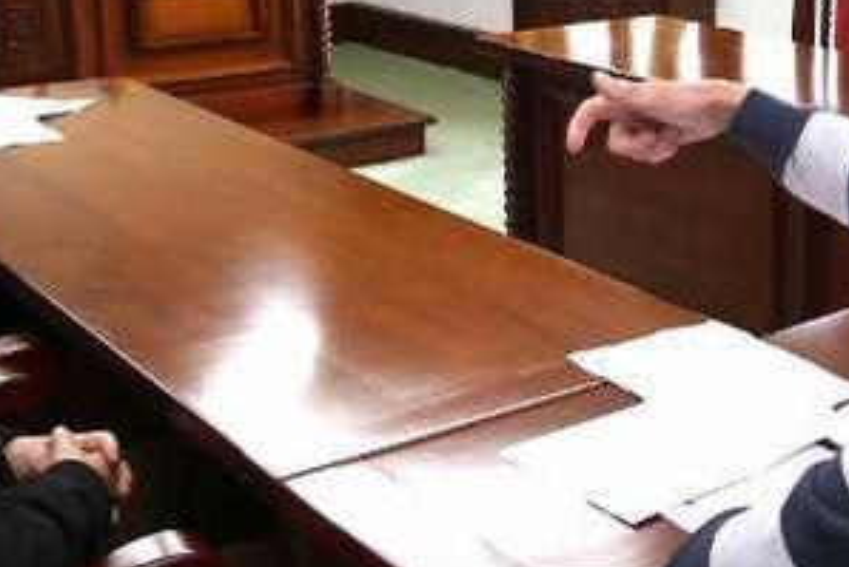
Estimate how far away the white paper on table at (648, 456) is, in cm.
148.7
